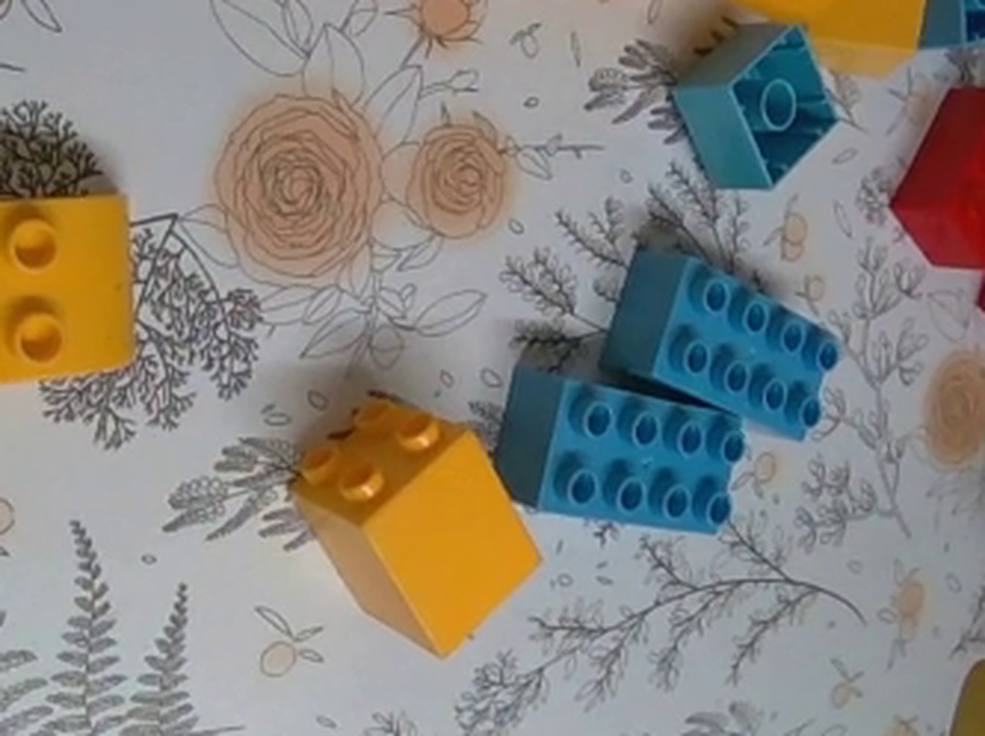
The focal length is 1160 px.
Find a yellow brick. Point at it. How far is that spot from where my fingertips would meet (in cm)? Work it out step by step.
Where the fingertips would meet: pixel (378, 718), depth ≈ 9.4 cm
Yellow brick: pixel (415, 518), depth ≈ 23.2 cm
Ahead = object depth − fingertip depth = 23.2 − 9.4 = 13.8 cm
Right of the fingertips ≈ 1.0 cm
Down from the fingertips ≈ 1.0 cm
Straight-line distance = √(ahead² + right² + down²) = √(13.8² + 1.0² + 1.0²) = 13.9 cm
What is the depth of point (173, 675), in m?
0.242
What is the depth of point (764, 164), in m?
0.287
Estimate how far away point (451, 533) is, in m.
0.236
